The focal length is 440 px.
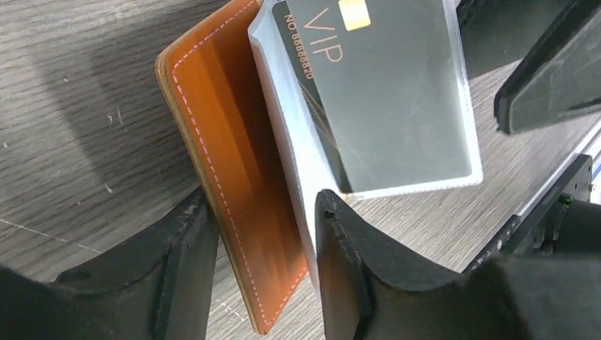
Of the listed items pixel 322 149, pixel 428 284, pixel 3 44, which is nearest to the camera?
pixel 428 284

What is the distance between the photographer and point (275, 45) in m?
0.130

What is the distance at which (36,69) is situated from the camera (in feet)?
0.369

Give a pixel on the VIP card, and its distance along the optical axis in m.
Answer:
(379, 71), 0.134 m

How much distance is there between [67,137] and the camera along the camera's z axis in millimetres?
121

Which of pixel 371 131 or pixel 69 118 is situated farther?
pixel 371 131

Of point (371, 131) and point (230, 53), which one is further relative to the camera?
point (371, 131)

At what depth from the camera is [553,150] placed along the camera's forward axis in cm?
41.6

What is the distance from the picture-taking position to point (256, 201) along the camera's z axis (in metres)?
0.135

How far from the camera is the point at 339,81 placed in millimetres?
139

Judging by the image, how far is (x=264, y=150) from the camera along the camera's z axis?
0.451ft

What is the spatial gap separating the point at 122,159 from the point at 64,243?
0.030 meters

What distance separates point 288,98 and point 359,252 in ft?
0.198

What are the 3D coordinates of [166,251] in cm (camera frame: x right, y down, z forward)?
(-2.7, 1.6, 8.8)

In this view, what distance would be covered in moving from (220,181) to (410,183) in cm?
6.9

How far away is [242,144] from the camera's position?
12.7 centimetres

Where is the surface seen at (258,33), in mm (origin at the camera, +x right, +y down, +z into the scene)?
(-12, -38, 120)

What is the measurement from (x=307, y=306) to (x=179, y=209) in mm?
115
